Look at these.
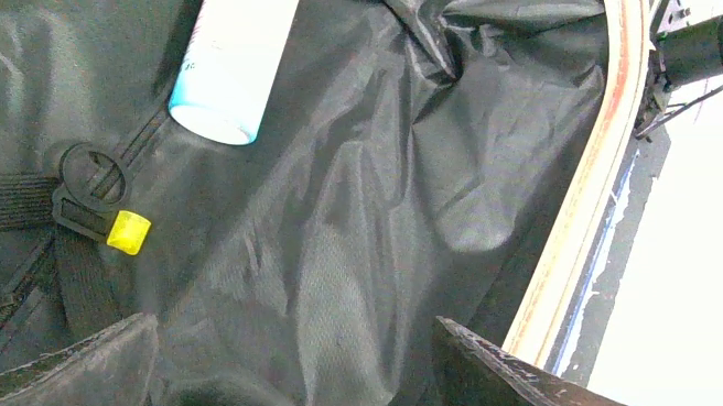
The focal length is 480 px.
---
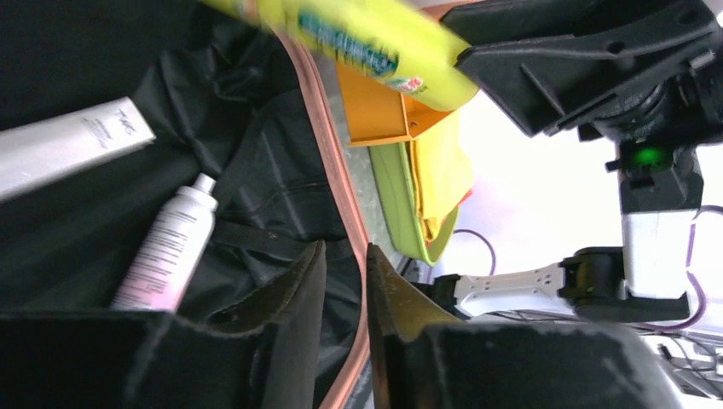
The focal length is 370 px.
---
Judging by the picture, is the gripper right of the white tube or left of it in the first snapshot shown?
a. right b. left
a
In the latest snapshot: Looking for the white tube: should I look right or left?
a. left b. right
a
